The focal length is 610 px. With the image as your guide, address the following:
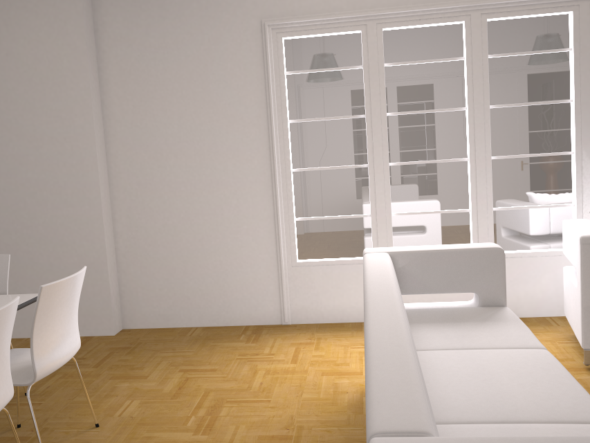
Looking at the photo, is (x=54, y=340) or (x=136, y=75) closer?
(x=54, y=340)

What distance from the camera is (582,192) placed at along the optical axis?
483 centimetres

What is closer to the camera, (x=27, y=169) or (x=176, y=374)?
(x=176, y=374)

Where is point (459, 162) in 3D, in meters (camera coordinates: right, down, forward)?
(1.32, -0.48, 4.95)

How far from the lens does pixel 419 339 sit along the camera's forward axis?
299 centimetres

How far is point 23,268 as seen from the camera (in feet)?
17.1

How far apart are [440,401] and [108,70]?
402cm

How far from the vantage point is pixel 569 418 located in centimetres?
210

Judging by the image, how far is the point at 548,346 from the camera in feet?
14.1

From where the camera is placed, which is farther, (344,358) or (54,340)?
(344,358)

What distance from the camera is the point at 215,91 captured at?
504 centimetres

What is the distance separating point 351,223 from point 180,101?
1.75 metres

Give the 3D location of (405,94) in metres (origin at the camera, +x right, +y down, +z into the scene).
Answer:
(0.89, -1.02, 4.93)

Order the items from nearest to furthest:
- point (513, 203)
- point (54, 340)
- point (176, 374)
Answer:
point (54, 340), point (176, 374), point (513, 203)

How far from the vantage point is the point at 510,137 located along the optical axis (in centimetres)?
489

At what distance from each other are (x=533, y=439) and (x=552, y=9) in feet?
13.9

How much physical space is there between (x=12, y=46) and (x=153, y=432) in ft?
11.3

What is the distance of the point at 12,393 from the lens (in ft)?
8.85

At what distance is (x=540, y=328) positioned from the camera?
4.71 metres

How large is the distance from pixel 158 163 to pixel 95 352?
1.61 meters

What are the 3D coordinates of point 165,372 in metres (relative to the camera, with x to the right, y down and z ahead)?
(-0.90, 1.05, 4.25)

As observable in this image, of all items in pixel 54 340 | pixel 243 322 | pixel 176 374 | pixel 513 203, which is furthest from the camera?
pixel 243 322

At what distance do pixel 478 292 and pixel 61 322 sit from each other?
2281 millimetres
